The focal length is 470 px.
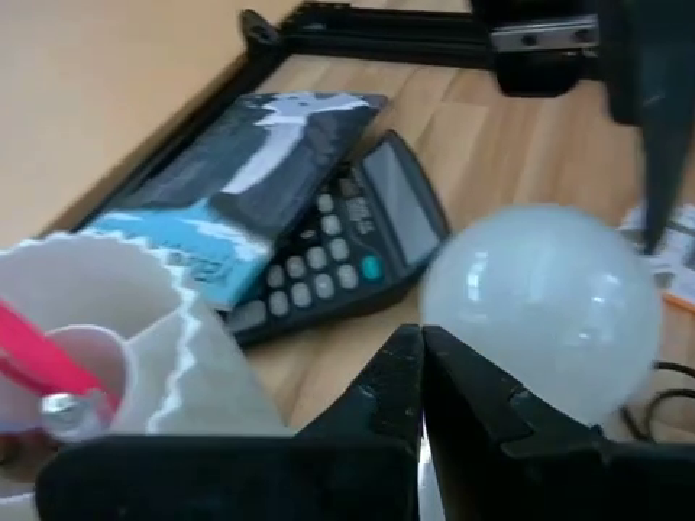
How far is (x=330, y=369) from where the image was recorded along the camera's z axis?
255 mm

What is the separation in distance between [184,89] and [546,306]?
1.600 feet

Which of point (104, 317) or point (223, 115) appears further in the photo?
point (223, 115)

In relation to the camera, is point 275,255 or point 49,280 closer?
point 49,280

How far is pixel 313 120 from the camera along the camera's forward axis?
1.193 feet

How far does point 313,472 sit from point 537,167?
0.342 metres

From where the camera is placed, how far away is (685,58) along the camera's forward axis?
12.0 centimetres

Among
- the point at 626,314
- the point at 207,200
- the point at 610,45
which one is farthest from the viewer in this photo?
the point at 207,200

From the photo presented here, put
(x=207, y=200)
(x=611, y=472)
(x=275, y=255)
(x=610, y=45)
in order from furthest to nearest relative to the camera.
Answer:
1. (x=207, y=200)
2. (x=275, y=255)
3. (x=610, y=45)
4. (x=611, y=472)

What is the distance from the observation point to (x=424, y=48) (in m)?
0.446

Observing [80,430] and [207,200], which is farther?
[207,200]

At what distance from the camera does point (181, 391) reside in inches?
4.88

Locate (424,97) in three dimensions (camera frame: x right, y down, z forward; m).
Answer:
(0.069, -0.144, 0.414)

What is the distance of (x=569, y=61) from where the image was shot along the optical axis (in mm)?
179

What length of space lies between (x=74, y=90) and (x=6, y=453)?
51.3cm

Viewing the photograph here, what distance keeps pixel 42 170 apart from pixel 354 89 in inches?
11.75

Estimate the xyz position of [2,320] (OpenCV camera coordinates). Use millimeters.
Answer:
(-112, 20, 154)

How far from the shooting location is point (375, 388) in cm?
7.2

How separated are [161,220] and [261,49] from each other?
0.254 meters

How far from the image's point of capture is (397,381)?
74 millimetres

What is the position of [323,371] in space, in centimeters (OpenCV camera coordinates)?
(-1.3, 6.0, 25.5)

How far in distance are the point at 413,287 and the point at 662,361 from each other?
0.443 ft

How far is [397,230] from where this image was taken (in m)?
0.271
